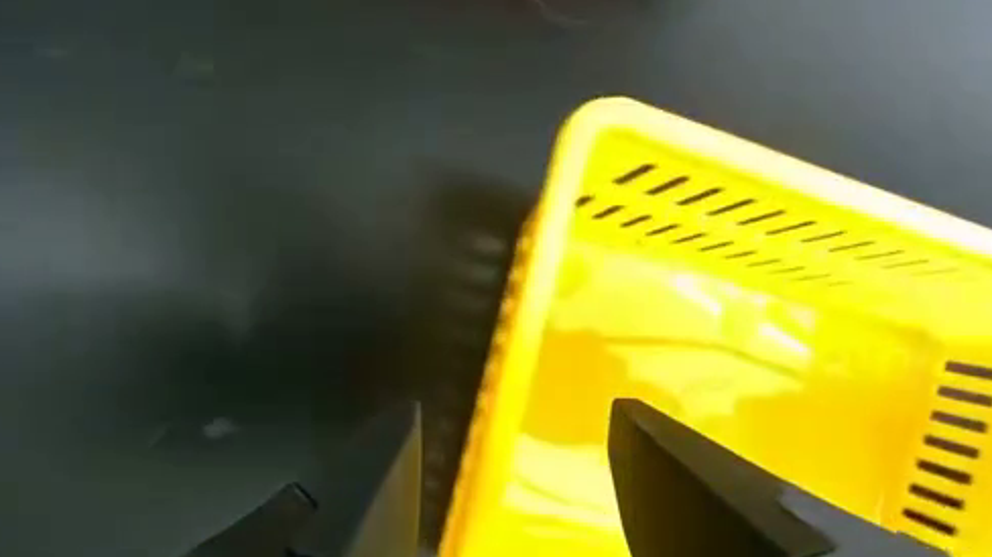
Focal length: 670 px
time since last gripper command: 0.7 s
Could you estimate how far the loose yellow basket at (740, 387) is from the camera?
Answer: Looks like 166 millimetres.
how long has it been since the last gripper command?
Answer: 0.7 seconds
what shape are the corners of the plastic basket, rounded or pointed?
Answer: rounded
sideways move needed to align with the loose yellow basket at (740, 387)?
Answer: It's 57 millimetres to the right.
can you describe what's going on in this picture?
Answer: a bright yellow plastic basket sits on a dark, slightly shiny surface, partly cut off at the right side. two dark gripper fingers reach in from the bottom, with one of them in front of the basket. the view is a bit blurry, and strong light is hitting the basket.
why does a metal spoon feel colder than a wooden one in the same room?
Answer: metal conducts heat away from your hand faster than wood does.
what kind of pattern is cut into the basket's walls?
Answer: there are rows of narrow slots cut into the walls.
